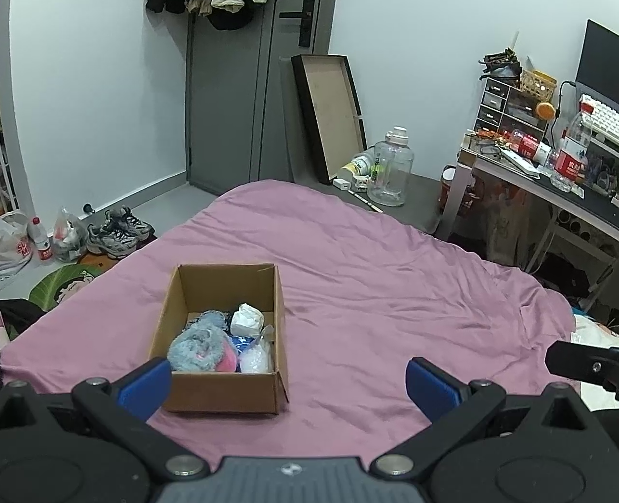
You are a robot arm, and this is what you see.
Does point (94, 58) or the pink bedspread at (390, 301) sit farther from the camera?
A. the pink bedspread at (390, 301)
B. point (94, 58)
B
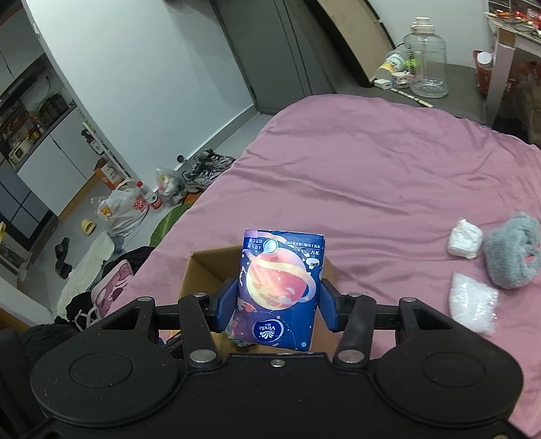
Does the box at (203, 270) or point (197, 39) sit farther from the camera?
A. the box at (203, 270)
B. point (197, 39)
B
